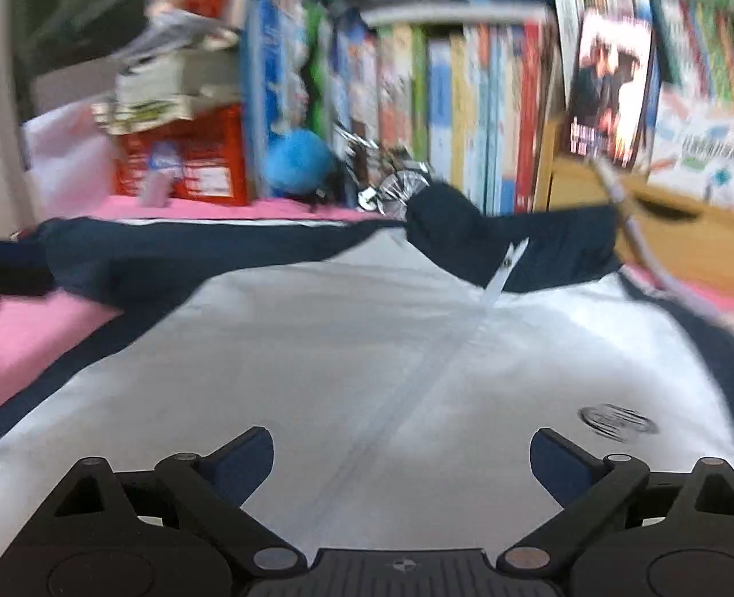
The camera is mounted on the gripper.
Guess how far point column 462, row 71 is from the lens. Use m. roughly 0.396 m
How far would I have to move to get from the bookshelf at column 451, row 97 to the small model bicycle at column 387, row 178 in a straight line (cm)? roughly 11.3 cm
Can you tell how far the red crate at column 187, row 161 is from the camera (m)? roughly 0.563 m
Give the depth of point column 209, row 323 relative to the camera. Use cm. roughly 28.6 cm
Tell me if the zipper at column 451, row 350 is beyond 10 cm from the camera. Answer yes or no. yes
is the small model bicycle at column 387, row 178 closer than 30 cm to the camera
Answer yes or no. no
